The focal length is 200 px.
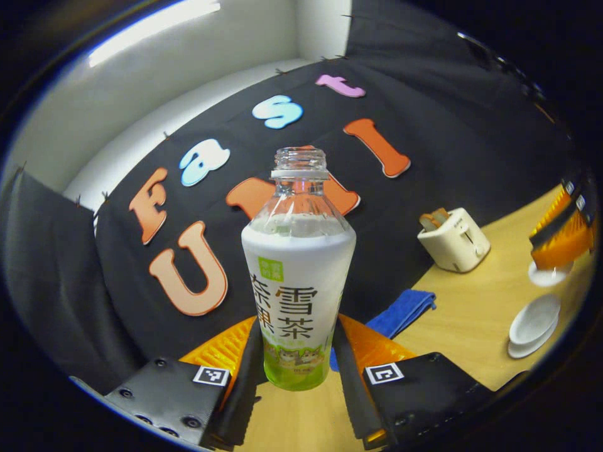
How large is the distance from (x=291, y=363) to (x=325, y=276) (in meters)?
0.08

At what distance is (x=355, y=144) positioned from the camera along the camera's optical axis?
0.66 metres

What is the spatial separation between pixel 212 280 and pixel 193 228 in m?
0.21

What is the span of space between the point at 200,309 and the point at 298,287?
0.60 meters

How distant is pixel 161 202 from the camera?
0.67m

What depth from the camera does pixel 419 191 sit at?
0.64m

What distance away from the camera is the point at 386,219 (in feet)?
2.02

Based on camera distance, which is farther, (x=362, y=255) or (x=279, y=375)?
(x=362, y=255)

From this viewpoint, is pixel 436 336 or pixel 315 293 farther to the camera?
pixel 436 336

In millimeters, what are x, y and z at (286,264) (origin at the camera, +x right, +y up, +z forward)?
(-6, -18, 82)

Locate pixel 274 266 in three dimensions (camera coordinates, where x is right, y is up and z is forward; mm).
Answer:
(-12, -20, 84)

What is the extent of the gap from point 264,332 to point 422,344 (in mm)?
391

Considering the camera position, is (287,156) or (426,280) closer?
(287,156)

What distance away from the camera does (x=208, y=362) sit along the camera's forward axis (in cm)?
6.9

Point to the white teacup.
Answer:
[535,318]

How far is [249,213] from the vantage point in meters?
0.60

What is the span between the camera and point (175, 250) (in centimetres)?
59.9

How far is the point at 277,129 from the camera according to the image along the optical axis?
0.71 m
